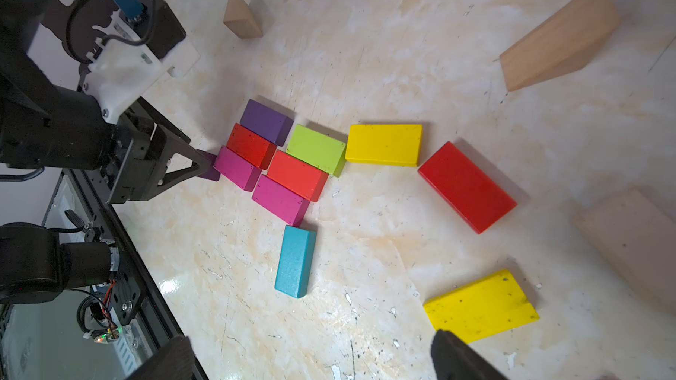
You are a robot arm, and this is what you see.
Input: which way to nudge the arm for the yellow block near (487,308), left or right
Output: The yellow block near (487,308)? right.
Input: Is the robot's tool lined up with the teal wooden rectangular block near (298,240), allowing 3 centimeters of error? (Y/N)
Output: N
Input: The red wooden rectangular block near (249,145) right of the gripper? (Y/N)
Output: N
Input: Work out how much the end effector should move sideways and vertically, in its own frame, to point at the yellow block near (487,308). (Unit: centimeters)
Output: The sideways and vertical offset from the gripper's axis to the yellow block near (487,308) is 11.8 centimeters right and 4.6 centimeters down.
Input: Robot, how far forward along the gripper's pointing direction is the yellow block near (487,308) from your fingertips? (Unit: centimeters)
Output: About 6.0 centimeters, forward only.
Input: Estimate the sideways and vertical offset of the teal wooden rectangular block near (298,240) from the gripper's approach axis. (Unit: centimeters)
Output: The in-plane displacement from the gripper axis to the teal wooden rectangular block near (298,240) amounts to 1.3 centimeters left and 4.9 centimeters down.
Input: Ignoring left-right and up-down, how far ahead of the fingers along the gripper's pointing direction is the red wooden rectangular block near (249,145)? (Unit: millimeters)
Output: The red wooden rectangular block near (249,145) is 219 millimeters ahead.
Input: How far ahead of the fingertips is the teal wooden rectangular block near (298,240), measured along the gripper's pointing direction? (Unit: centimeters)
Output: 14.0 centimeters forward.
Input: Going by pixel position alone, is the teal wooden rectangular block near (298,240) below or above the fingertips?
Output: The teal wooden rectangular block near (298,240) appears above the fingertips in the frame.
